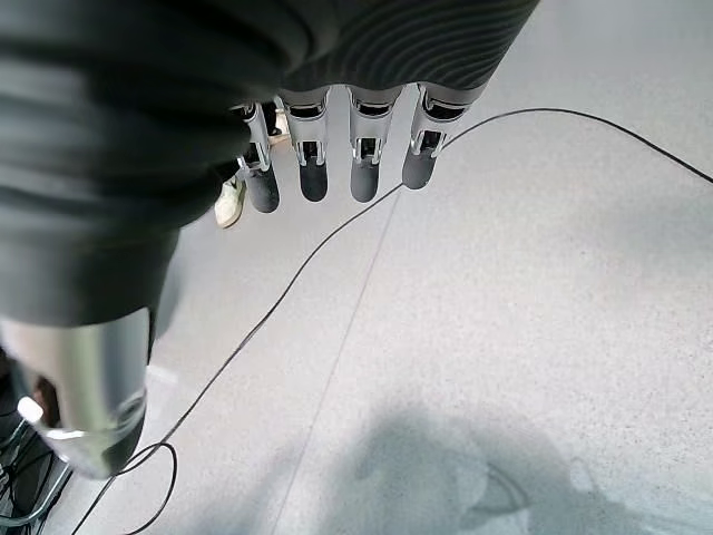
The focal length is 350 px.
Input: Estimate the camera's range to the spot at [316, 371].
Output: The depth is 0.655 metres.
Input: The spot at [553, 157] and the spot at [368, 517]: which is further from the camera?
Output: The spot at [553, 157] is farther.
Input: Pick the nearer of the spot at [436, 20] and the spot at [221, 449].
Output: Going with the spot at [436, 20].
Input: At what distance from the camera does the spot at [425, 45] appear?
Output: Somewhere near 0.072 metres.
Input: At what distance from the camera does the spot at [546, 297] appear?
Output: Close to 0.536 metres.
